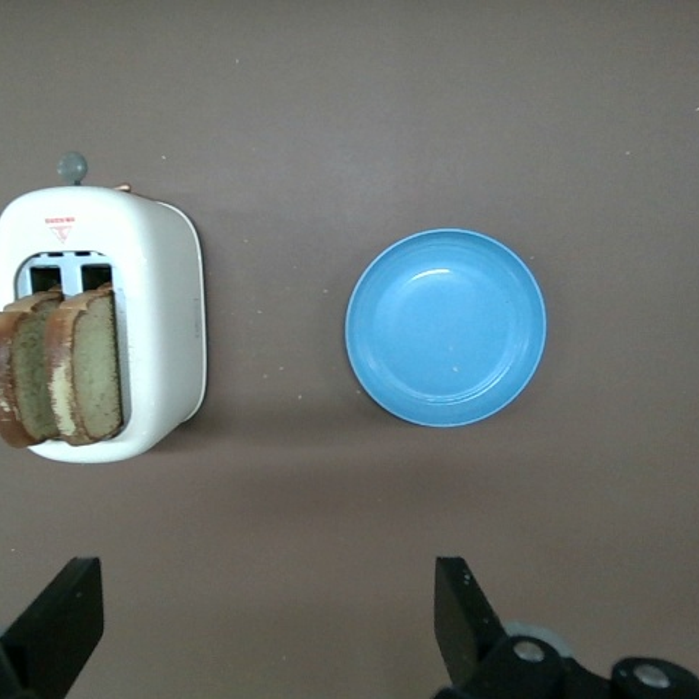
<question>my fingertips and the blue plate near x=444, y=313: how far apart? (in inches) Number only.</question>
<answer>17.7</answer>
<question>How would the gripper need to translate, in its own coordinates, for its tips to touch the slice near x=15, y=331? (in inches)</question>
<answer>7.4 left, then 2.3 up, then 8.7 forward</answer>
